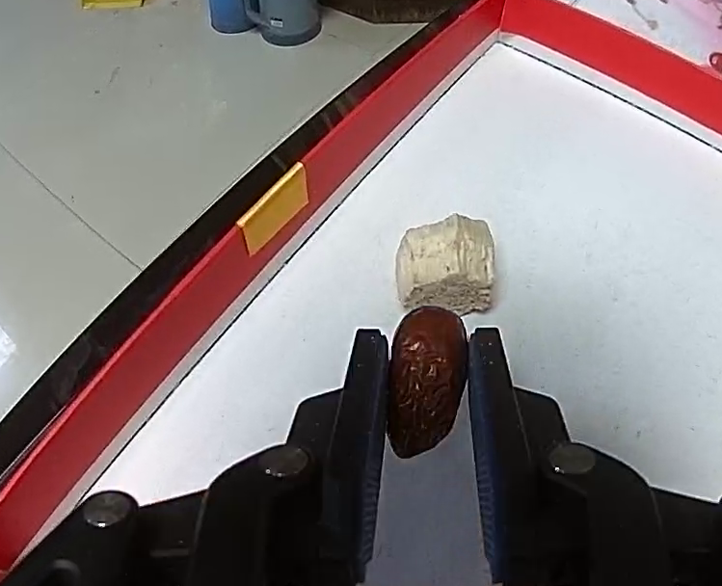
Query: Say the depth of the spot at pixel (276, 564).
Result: 2.9in
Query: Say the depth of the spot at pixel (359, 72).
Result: 53.4in
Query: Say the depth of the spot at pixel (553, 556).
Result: 2.8in
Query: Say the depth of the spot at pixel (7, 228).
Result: 45.6in
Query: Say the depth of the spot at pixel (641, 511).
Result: 2.7in
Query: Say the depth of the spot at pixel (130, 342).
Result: 5.1in
